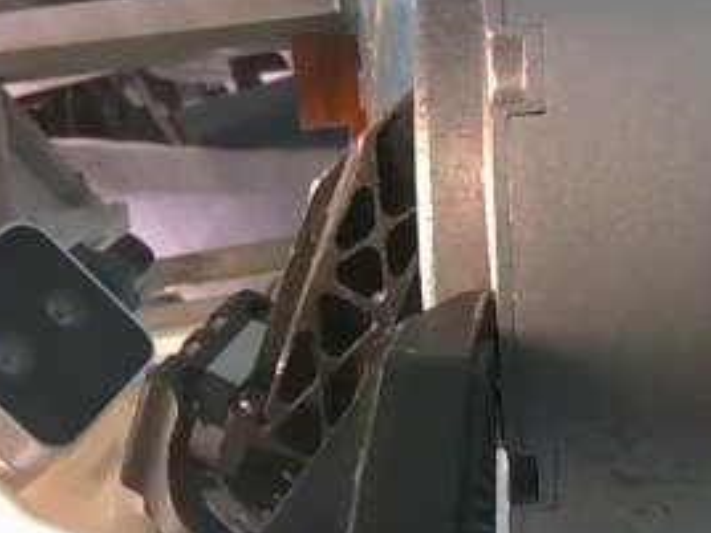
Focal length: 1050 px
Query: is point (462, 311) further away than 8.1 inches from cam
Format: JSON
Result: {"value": false}
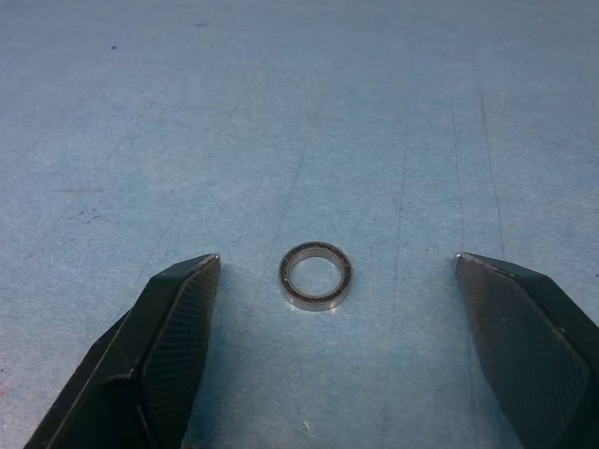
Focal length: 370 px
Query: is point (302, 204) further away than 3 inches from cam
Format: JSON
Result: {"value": true}
